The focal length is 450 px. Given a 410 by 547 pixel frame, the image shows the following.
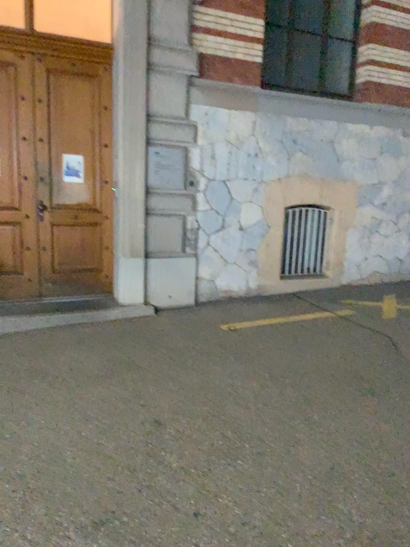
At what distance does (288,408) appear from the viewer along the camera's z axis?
3.19 meters

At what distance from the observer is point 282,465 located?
2557 mm

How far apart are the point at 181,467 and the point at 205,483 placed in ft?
0.59

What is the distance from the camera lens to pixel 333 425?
9.80 feet

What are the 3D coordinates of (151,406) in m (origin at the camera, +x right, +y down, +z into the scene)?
(-0.37, 0.97, 3.19)

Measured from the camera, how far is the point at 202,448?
2.70 meters

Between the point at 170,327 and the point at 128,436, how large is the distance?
204 centimetres

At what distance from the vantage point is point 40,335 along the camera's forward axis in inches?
179

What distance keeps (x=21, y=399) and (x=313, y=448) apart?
6.69 ft

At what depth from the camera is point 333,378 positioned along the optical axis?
368 centimetres

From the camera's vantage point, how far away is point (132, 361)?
3941mm

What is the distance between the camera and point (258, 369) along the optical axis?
3816 mm

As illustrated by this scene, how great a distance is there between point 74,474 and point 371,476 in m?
1.62

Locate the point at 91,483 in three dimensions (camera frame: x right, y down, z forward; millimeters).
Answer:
(-590, 1131, 2381)

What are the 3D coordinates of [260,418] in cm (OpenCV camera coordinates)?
(38, 102, 305)

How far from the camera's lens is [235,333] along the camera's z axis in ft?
15.3
